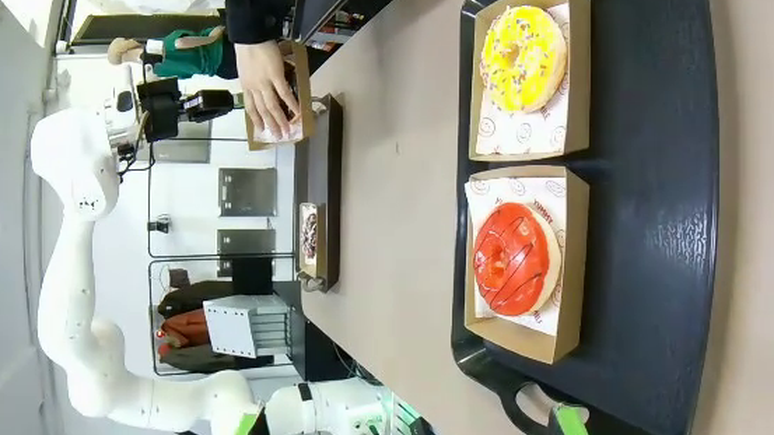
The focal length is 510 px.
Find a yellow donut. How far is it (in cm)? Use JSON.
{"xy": [525, 46], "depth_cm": 37.2}
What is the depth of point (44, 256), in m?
3.596
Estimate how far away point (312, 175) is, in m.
1.115
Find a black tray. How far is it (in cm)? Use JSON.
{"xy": [650, 164], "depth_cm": 30.8}
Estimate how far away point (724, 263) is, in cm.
26.2
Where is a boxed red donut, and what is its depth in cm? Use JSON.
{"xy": [528, 213], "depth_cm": 39.0}
